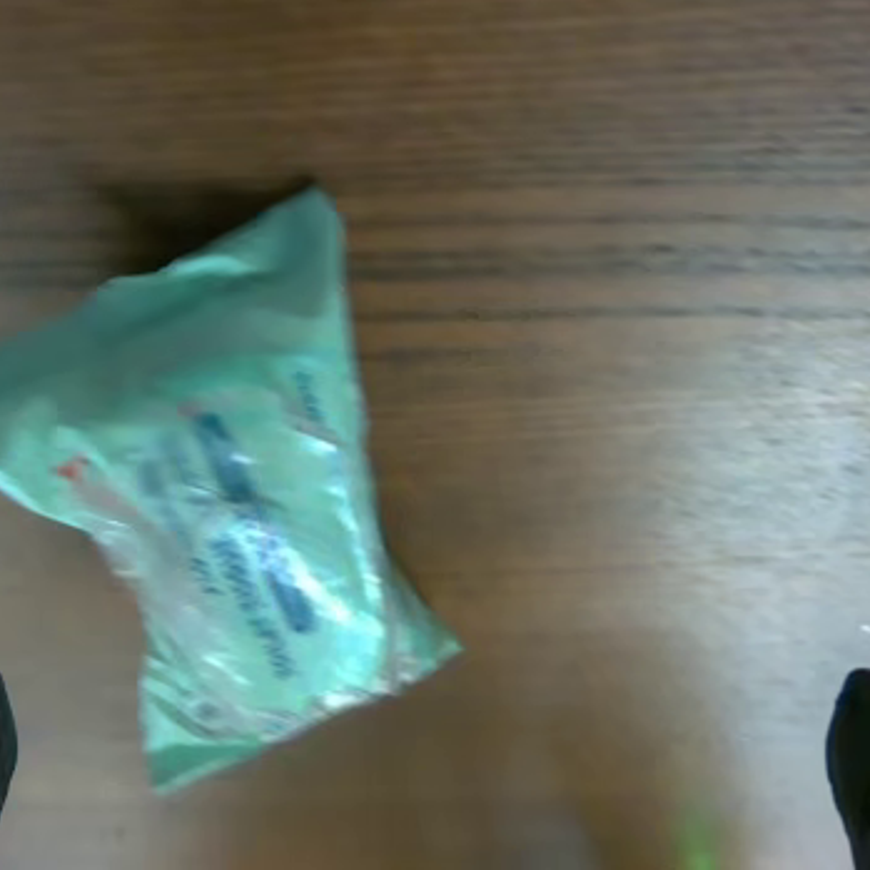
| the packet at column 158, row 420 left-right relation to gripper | left |
